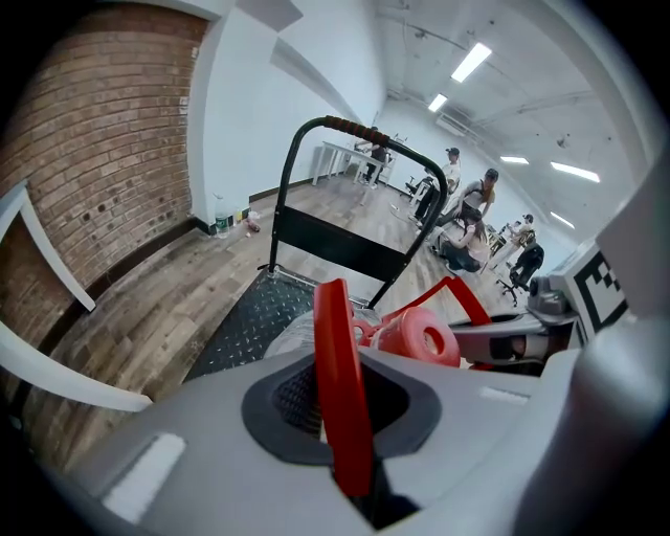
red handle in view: true
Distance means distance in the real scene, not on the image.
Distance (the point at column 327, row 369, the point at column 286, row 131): 2000 mm
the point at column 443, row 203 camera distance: 401 mm
